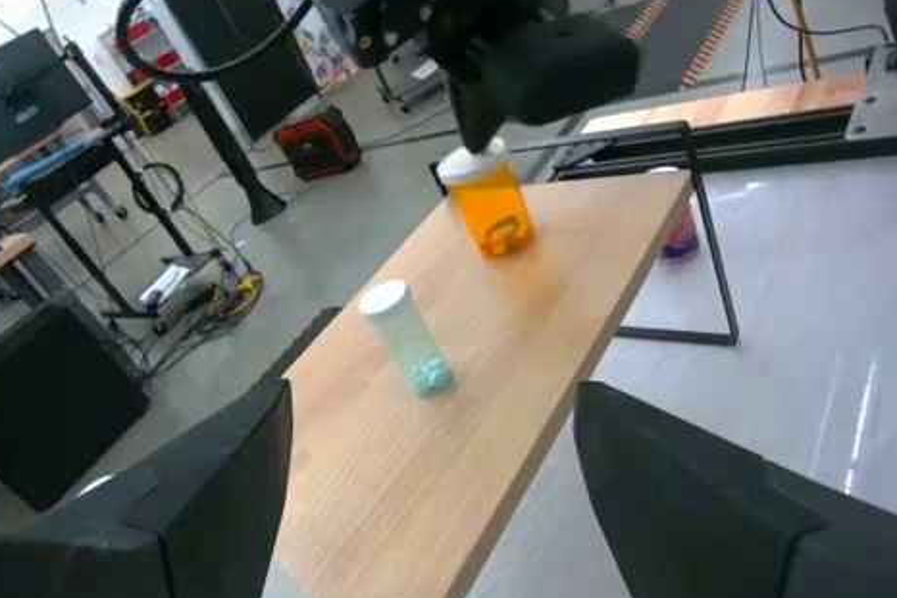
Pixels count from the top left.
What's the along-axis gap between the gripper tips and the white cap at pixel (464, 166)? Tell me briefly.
The white cap at pixel (464, 166): 30.3 cm.
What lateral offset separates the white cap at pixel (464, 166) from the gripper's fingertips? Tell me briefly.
Estimate: 4.3 cm to the right.
